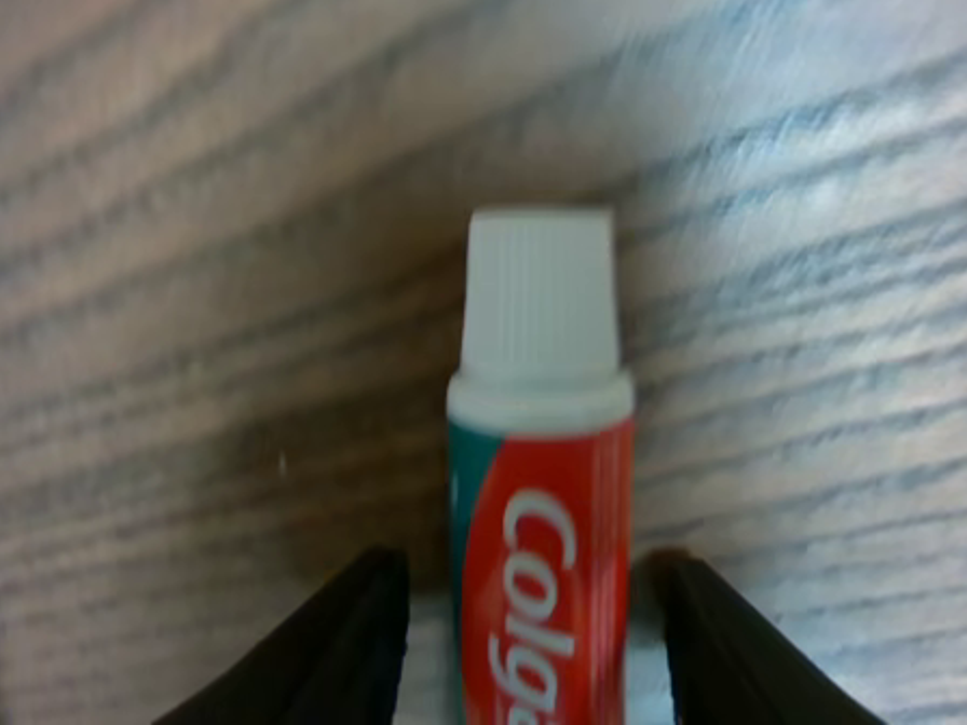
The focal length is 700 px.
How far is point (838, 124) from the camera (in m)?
0.09
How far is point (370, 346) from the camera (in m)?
0.10
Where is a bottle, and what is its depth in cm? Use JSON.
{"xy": [542, 400], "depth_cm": 7.4}
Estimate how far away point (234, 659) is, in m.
0.10
